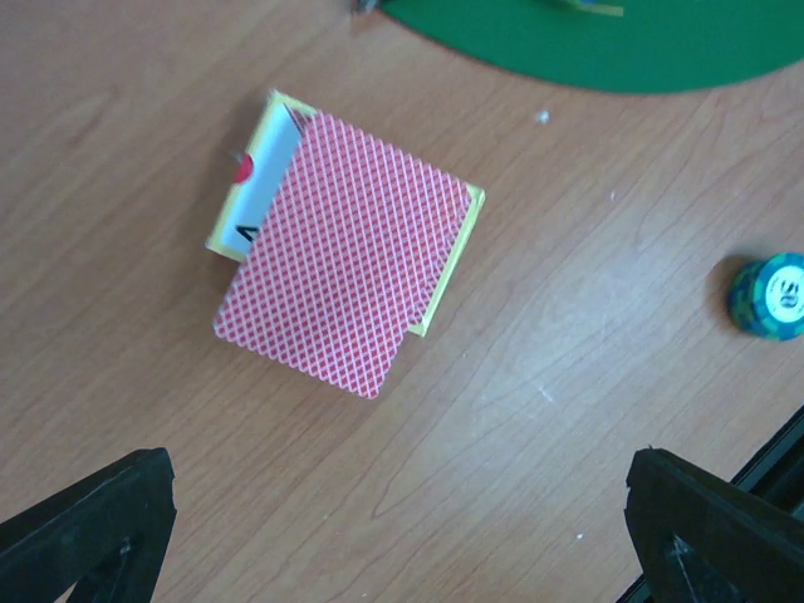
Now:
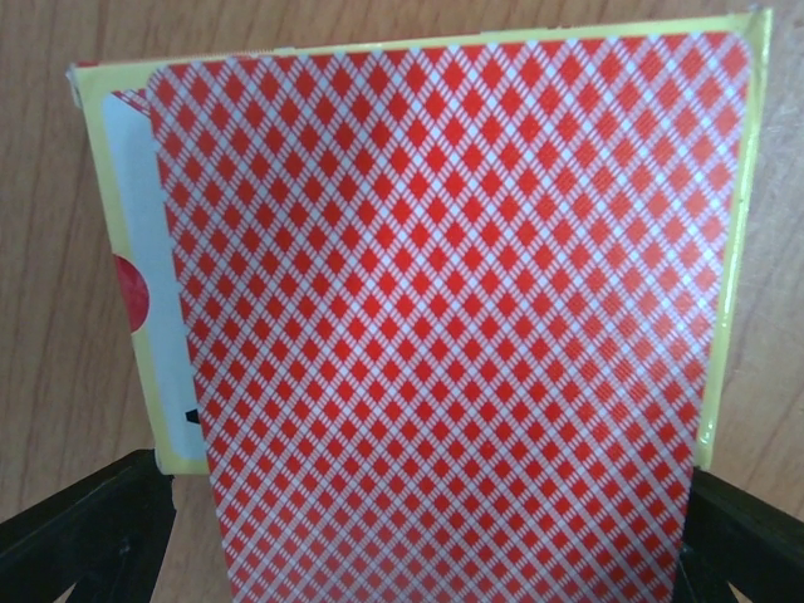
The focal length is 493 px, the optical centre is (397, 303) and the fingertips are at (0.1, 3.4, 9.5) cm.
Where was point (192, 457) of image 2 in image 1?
[226, 245]
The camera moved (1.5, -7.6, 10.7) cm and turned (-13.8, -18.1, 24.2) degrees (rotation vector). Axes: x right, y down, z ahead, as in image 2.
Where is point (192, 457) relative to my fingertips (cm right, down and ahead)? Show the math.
In image 1: (226, 245)
Lens distortion: small
Corrected for the turn = (226, 245) rotated by (13.8, 18.1, -24.2) degrees = (348, 173)
Disparity in y = 173 - 457 = -284 px
Pixels from centre = 173 - 303 = -130 px
Depth = (focal length * move down - pixels from centre * move ahead) / disparity = (493 * (-7.6) - (-130) * 10.7) / (-284) = (-3746.8 - (-1391)) / (-284) = -2355.8 / (-284) = 8.3 cm
Right of the camera = (x - centre x) * depth / focal length = (192 - 397) * 8.3 / 493 = -3.5 cm
Down from the camera = (y - centre y) * depth / focal length = (457 - 303) * 8.3 / 493 = 2.6 cm
From the fingertips = (right, down, depth) - fingertips = (-3.5, 2.6, 8.3) - (0.1, 3.4, 9.5) = (-3.6, -0.8, -1.2) cm
If I closed now, would that point be between the fingertips? maybe
